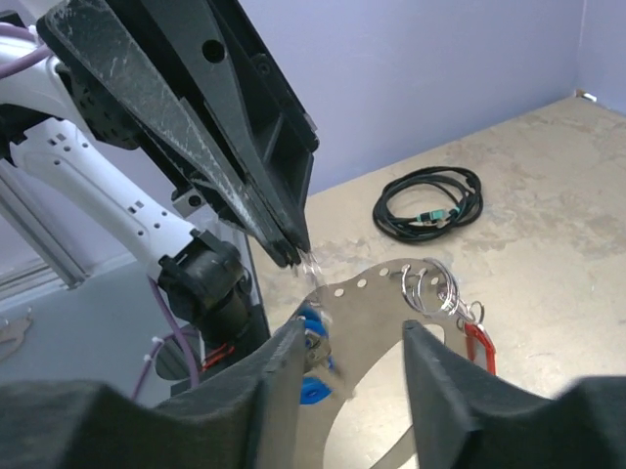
Which is farther away in this picture, the surface at (326, 27) or the surface at (426, 136)?
Answer: The surface at (426, 136)
In terms of distance to the camera, which is greater: the surface at (549, 204) or the surface at (522, 91)?
Answer: The surface at (522, 91)
Check whether the distance from the camera to the surface at (111, 107) exceeds 7 cm. Return a boolean.
Answer: True
Determine whether the surface at (201, 310) is positioned at a distance of less than 100 cm from the camera. Return a boolean.
Answer: True
Please report the distance between the lens and the surface at (218, 55). Give it in centimeters.
Answer: 16.5 cm
